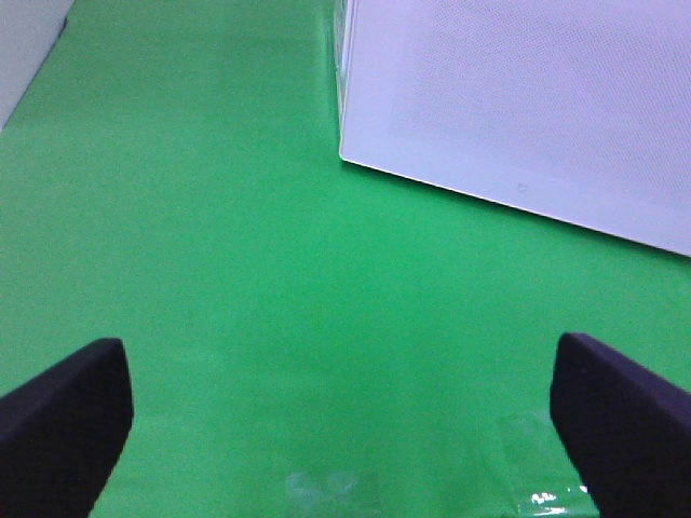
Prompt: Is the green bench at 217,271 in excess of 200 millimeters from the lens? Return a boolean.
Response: True

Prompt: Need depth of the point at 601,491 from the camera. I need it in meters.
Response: 0.104 meters.

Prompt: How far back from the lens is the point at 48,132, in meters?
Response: 0.529 meters.

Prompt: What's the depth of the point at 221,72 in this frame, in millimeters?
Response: 618 millimeters.

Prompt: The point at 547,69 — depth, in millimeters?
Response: 370 millimeters.

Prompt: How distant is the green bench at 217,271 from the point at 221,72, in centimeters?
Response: 28.8 centimeters.

